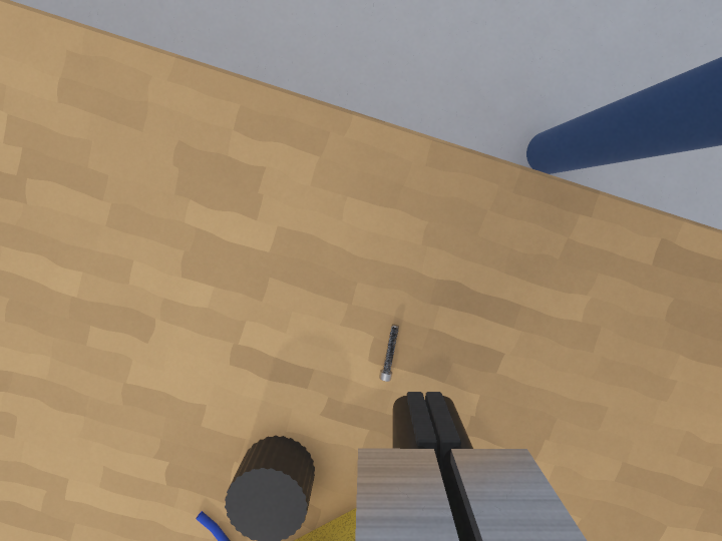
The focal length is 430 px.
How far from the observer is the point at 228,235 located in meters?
0.20

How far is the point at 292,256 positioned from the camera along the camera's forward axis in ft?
0.68

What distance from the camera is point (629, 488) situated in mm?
221

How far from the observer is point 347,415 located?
0.714 feet

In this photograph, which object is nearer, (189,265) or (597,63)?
(189,265)

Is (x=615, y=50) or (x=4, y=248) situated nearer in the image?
(x=4, y=248)

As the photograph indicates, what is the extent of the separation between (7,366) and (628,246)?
0.31 m

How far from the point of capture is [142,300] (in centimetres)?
21.1

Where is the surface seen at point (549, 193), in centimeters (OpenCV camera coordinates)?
(8.7, -3.6, 19.9)

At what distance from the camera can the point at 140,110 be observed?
0.20 meters

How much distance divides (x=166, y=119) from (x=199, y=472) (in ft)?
0.58

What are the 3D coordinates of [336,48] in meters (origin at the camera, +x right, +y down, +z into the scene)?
(-0.051, -0.458, 0.886)

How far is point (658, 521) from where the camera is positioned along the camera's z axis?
0.733 ft

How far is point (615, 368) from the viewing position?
0.21 metres

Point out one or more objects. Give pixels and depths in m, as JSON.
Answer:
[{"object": "bolt", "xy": [386, 370], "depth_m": 0.209}, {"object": "cap", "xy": [271, 490], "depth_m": 0.195}]

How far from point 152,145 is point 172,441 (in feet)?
0.49

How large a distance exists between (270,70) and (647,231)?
34.00 inches
